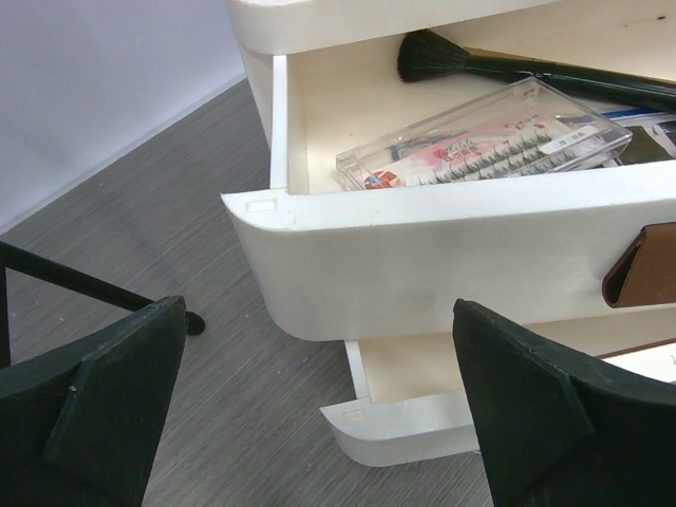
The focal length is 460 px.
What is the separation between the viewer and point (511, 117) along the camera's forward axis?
21.8 cm

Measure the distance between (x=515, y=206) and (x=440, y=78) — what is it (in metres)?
0.139

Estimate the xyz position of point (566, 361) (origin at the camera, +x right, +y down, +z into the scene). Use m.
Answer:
(0.046, 0.022, 0.092)

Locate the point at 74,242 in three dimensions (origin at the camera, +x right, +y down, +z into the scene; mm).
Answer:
(-259, -11, 439)

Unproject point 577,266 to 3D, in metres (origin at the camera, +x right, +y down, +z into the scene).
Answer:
(0.073, 0.004, 0.141)

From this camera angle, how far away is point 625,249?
0.137m

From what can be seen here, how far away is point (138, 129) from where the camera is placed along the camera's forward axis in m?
0.531

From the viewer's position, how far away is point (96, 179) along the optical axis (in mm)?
488

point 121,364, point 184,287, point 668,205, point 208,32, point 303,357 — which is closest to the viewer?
point 121,364

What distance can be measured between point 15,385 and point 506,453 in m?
0.103

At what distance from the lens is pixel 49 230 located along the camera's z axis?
1.482 feet

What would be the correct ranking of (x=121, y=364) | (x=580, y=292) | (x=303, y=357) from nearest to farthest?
(x=121, y=364) < (x=580, y=292) < (x=303, y=357)

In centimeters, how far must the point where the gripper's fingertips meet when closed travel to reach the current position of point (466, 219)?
5.6

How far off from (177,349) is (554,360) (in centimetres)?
10.6

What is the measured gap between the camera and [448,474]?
0.963 ft

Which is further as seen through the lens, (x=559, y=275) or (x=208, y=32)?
(x=208, y=32)

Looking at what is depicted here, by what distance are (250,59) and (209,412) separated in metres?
0.251

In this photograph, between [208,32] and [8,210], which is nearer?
[8,210]

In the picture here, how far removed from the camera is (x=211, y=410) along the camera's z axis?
33.2 centimetres

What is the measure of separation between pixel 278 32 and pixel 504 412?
151 mm

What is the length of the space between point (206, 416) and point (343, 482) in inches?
4.31

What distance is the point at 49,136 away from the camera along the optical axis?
470 mm

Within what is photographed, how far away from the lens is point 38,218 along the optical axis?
1.520ft

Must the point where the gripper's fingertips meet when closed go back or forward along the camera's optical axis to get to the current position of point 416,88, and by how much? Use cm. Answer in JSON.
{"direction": "forward", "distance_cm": 8.7}

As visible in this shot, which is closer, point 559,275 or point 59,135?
point 559,275

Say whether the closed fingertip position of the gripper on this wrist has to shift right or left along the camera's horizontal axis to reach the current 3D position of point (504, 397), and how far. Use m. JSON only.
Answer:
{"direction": "right", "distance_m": 0.046}

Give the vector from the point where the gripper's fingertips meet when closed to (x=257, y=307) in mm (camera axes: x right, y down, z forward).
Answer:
(-61, 26, 229)
